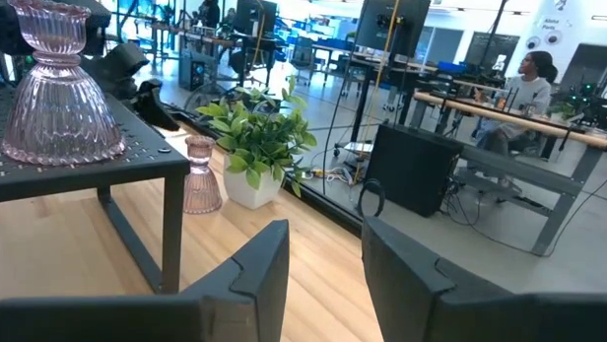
[request] i need the depth for the surface at x=66, y=132
Measure in inches.
[reply] 7.4
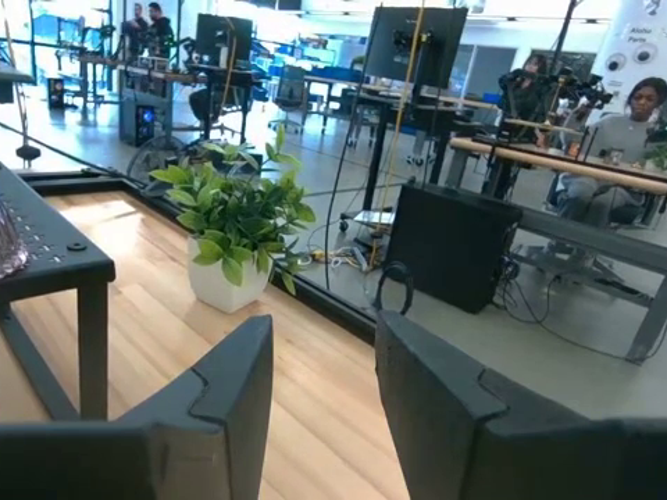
[request] i need the depth for the surface at x=396, y=479
Measure in inches.
[reply] 12.1
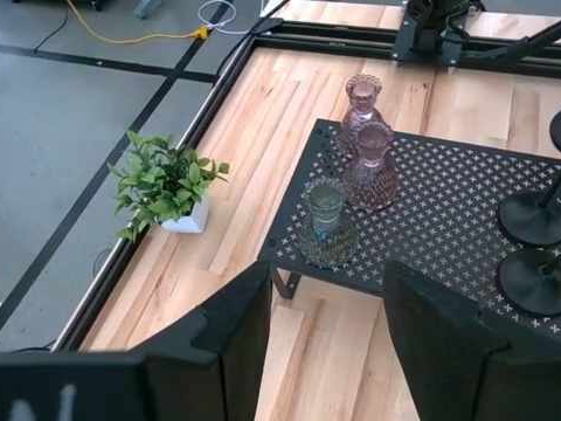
[request] i need the depth for the surface at x=389, y=287
Measure in inches.
[reply] 3.9
